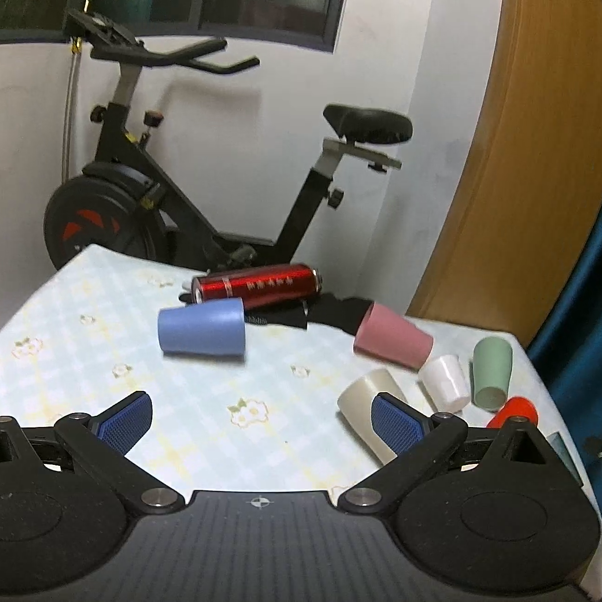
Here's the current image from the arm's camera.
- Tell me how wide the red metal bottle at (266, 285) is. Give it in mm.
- My estimate is 55mm.
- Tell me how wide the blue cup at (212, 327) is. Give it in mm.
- My estimate is 60mm.
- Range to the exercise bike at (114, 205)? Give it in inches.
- Depth: 34.5in.
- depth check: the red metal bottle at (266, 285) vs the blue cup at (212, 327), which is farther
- It would be the red metal bottle.
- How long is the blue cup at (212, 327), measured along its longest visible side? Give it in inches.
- It comes to about 4.1in.
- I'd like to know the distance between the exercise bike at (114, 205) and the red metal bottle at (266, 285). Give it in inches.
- Roughly 24.9in.
